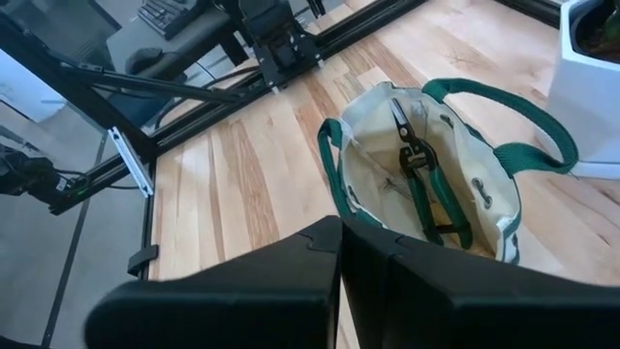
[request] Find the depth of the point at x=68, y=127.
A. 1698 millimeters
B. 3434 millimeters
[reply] B. 3434 millimeters
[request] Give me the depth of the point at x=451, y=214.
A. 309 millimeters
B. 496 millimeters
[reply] A. 309 millimeters
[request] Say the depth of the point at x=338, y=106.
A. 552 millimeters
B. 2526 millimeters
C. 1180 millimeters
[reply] A. 552 millimeters
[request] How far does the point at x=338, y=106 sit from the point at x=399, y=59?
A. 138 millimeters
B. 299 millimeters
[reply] A. 138 millimeters
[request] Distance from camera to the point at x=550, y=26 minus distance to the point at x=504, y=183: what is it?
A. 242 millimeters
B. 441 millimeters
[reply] A. 242 millimeters
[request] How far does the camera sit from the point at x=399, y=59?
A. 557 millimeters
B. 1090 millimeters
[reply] A. 557 millimeters
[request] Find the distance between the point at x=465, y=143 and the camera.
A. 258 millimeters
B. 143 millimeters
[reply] A. 258 millimeters
